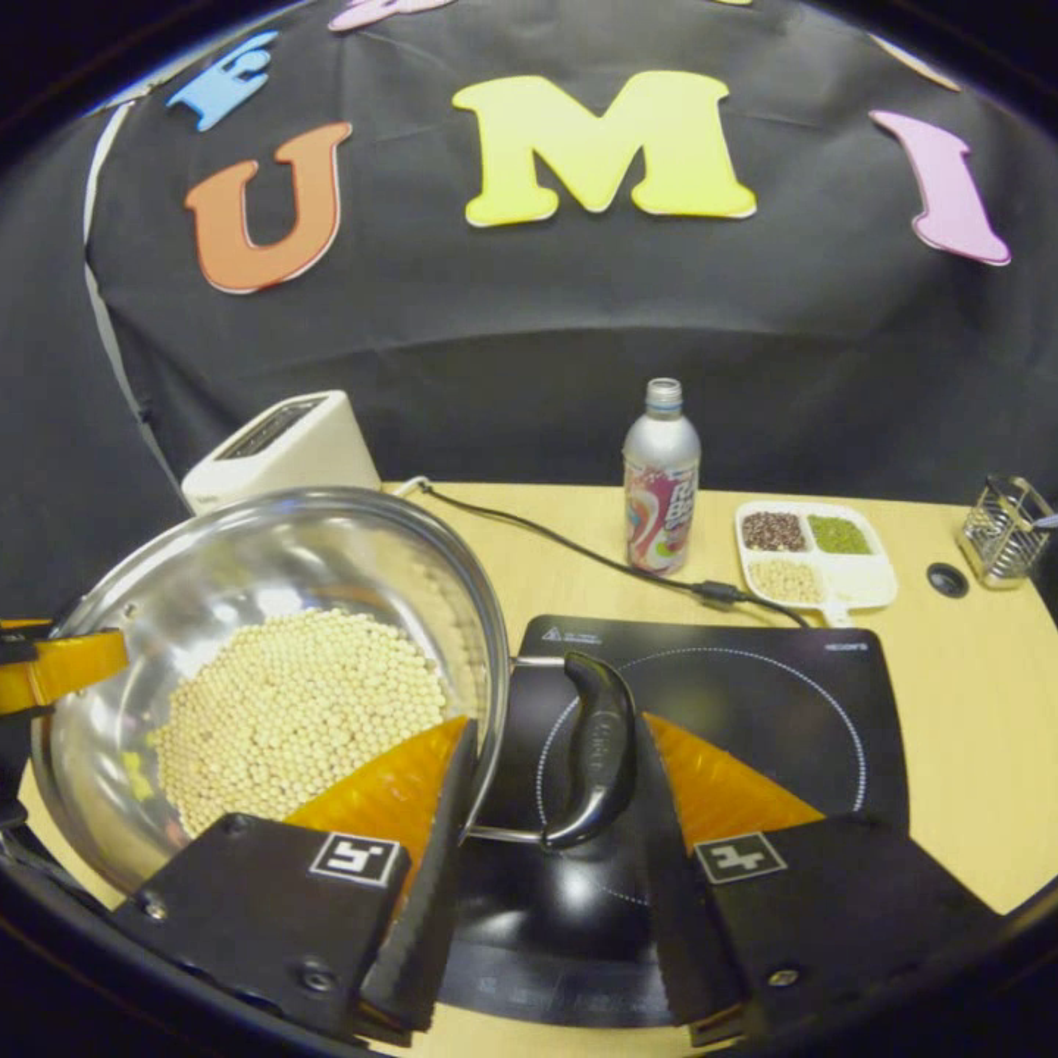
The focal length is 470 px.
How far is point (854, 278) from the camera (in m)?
0.409
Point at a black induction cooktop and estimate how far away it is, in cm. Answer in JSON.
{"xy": [779, 692], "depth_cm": 26.7}
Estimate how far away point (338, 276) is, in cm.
52.4
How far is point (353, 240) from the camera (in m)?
0.486
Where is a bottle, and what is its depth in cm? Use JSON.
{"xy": [661, 438], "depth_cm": 36.1}
